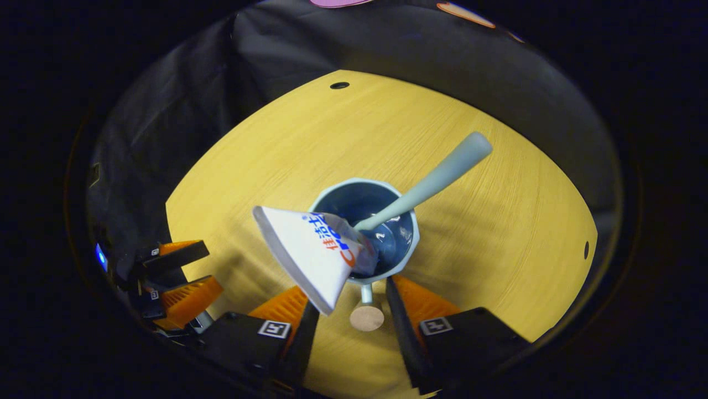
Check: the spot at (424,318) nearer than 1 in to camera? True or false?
False.

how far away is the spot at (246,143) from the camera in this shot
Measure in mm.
336 mm.

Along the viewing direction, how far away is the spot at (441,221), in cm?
20.1 cm.

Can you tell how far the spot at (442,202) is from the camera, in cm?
21.1 cm.

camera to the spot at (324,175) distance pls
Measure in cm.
25.8 cm.

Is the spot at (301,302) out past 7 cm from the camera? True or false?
True.

